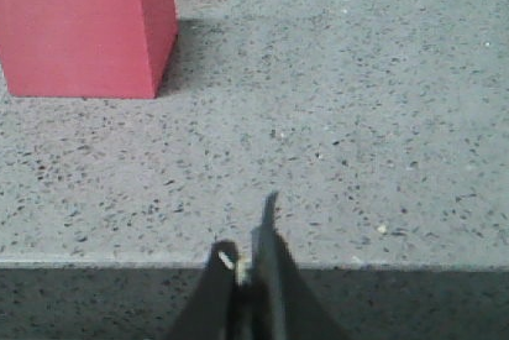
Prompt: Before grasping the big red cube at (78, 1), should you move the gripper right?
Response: no

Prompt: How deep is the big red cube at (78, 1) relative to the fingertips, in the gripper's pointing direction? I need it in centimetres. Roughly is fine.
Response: 13 centimetres

